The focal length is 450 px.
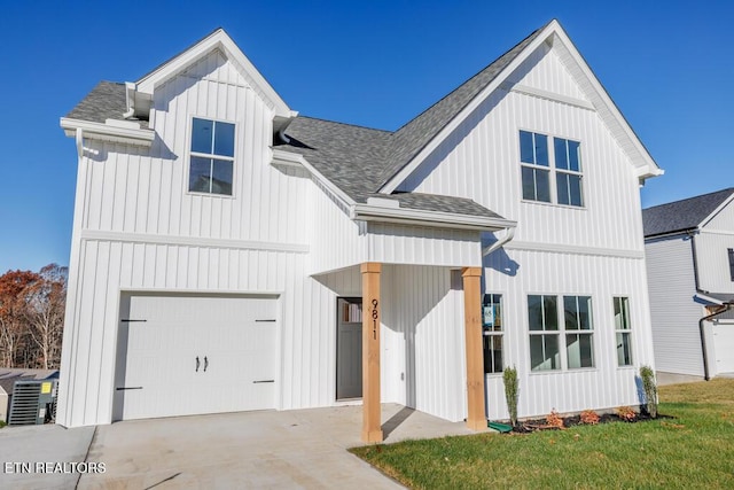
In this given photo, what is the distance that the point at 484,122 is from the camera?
9867 mm

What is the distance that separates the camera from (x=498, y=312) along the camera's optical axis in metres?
9.21

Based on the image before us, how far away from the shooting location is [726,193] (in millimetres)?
20016

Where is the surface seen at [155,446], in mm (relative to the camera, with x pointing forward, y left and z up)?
(6582, 3085, -2943)

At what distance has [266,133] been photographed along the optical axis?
394 inches

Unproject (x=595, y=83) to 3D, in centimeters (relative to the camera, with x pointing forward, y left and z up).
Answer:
(1074, -544, 385)

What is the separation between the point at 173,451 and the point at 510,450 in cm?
484

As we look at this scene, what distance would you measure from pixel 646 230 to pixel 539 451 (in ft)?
59.9

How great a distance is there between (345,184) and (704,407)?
982 cm

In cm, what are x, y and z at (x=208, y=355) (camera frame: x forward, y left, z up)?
(907, 319, -221)

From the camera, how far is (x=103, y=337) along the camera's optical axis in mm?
8133

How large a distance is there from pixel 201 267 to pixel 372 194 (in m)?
3.87

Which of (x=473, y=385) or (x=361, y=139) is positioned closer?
(x=473, y=385)

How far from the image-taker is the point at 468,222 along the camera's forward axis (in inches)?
310

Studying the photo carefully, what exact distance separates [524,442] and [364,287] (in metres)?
3.49

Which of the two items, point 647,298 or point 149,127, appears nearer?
point 149,127

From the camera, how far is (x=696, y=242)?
18.8m

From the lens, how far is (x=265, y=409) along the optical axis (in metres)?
9.36

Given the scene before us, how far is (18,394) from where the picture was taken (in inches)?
316

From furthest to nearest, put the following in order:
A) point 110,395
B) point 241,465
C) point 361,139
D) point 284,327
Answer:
1. point 361,139
2. point 284,327
3. point 110,395
4. point 241,465

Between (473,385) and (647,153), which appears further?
(647,153)

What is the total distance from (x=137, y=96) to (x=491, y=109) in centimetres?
729

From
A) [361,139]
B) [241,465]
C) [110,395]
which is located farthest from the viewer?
[361,139]
